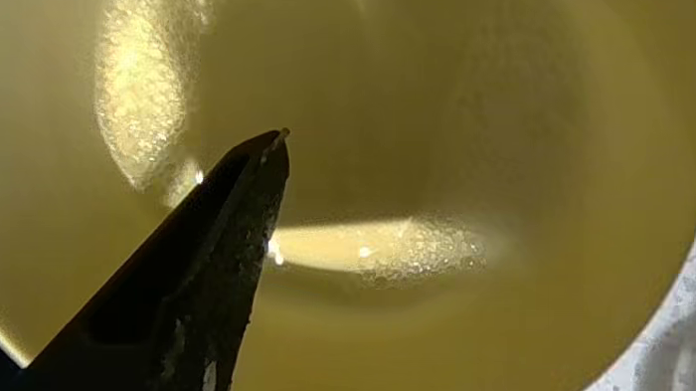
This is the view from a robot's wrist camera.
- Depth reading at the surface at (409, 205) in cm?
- 16.3 cm
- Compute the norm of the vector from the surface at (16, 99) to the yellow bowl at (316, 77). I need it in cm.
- 6.1 cm
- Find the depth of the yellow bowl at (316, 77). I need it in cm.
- 15.6 cm
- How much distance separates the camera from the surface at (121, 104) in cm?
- 15.7 cm
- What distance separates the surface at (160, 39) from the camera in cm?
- 15.4 cm
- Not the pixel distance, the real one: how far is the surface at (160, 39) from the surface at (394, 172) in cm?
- 6.1 cm
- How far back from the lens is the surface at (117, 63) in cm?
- 15.4 cm
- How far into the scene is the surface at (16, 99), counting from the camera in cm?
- 14.2 cm
